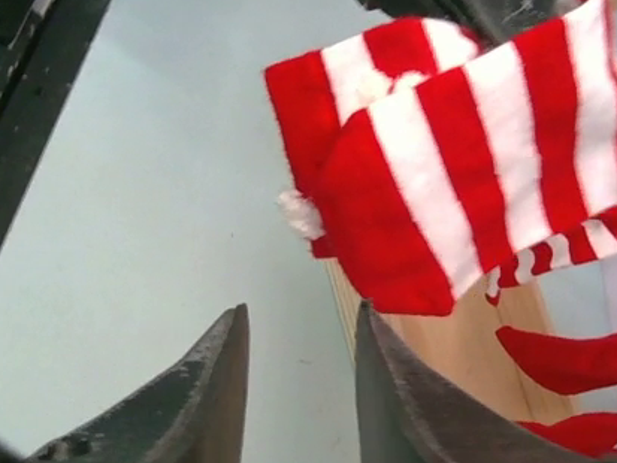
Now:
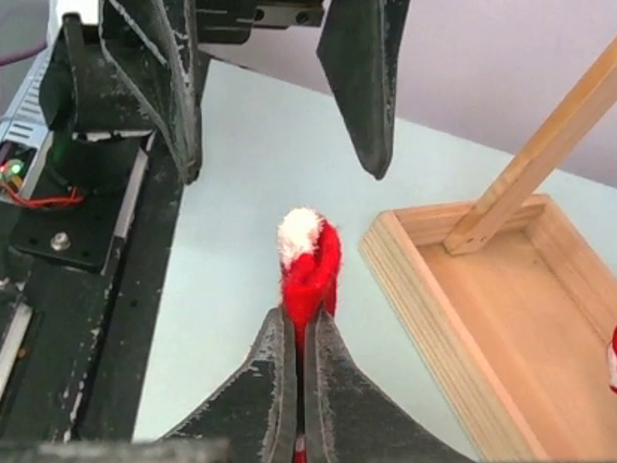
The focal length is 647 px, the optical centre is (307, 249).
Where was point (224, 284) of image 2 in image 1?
[141, 99]
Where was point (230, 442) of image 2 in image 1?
on the gripper
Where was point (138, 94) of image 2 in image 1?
out of view
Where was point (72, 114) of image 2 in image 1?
out of view
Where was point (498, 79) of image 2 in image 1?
out of view
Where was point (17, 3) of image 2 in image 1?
out of view
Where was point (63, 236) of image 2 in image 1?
out of view
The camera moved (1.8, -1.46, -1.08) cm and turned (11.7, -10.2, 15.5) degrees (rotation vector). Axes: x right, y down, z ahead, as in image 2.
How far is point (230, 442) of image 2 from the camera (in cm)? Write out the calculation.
Same point in image 1: it moves with the camera, so can't triangulate
Depth by eye ≈ 7.5 cm
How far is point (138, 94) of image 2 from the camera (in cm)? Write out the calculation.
Same point in image 1: out of view, so can't triangulate
Depth by eye ≈ 23.1 cm
